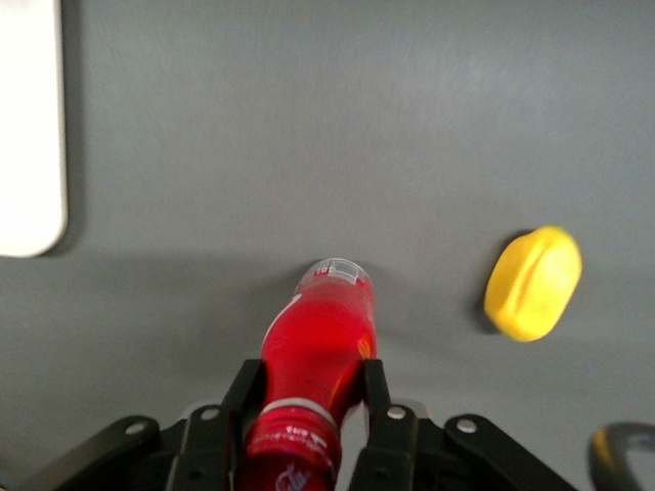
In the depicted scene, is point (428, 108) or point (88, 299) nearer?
point (428, 108)

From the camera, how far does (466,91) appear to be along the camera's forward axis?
0.282 m

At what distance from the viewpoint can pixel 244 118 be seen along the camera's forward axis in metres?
0.282

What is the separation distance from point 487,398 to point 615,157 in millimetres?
213

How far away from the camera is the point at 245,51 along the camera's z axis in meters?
0.274

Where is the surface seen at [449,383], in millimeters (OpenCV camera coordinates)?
(96, 113, 322)

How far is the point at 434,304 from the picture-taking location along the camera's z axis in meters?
0.310

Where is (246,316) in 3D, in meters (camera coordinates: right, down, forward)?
(-0.067, 0.055, 0.309)

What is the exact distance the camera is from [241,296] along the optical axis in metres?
0.306

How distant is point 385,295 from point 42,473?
0.244 meters

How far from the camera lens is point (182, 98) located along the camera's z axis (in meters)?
0.279

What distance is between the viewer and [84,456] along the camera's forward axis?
0.306 feet

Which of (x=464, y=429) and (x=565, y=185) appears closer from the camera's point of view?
(x=464, y=429)

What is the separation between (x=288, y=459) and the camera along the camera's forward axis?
0.102 metres

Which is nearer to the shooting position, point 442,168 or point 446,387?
point 442,168

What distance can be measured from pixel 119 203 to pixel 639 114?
0.389m

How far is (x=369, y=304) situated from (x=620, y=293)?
0.219 metres

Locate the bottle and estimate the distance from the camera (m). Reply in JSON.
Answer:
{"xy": [317, 352], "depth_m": 0.142}
